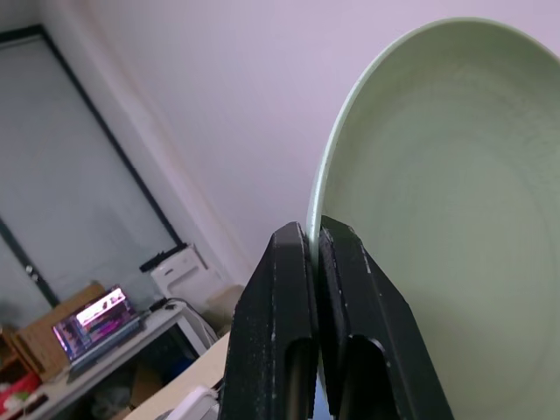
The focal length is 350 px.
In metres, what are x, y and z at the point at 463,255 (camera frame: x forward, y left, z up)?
(0.138, -0.076, -0.019)

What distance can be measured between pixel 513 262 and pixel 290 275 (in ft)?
0.414

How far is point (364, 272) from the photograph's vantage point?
0.069 metres

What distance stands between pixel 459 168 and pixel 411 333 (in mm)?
108

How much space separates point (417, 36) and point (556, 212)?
0.108m

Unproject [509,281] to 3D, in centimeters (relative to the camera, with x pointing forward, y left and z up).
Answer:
(14.3, -9.8, -3.0)

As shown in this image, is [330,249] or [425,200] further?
[425,200]

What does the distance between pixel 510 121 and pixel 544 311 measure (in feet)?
0.277

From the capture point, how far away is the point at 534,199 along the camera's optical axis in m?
0.157

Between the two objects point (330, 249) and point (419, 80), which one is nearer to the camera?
point (330, 249)

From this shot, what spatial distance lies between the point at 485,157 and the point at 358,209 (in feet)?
0.254

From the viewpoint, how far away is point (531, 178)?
0.519 ft

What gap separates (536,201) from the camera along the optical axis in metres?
0.156

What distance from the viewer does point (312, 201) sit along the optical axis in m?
0.086

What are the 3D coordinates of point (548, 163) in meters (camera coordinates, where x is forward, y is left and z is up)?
(0.159, -0.127, 0.022)

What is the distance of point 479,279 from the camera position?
5.44 inches

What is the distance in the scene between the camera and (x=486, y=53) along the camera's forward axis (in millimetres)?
141

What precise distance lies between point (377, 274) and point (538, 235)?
0.128 m

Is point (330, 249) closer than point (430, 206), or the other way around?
point (330, 249)

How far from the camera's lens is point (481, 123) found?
15.2 centimetres

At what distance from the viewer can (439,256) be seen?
5.25 inches
